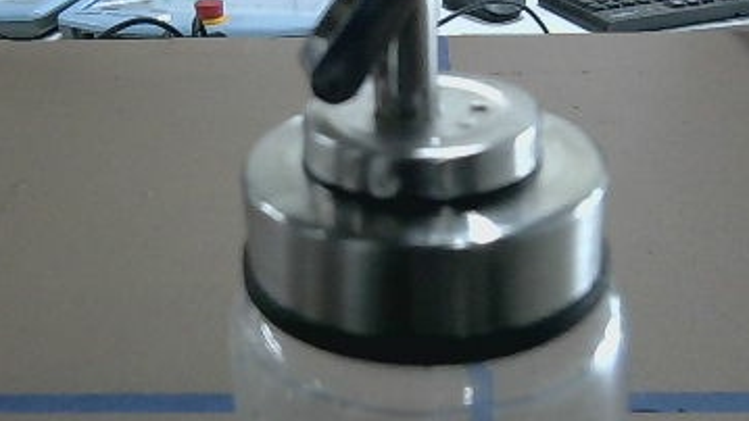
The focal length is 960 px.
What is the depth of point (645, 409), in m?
0.333
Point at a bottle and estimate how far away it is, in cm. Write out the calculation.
Pixel: (428, 332)
Endpoints: (247, 238), (601, 238)
Size in the image = 601 - 247 = 354 px
Real size: about 4.6 cm
Depth = focal length * real size / size in the image = 960 * 4.6 / 354 = 12.5 cm
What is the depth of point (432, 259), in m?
0.114
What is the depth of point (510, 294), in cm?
11.6
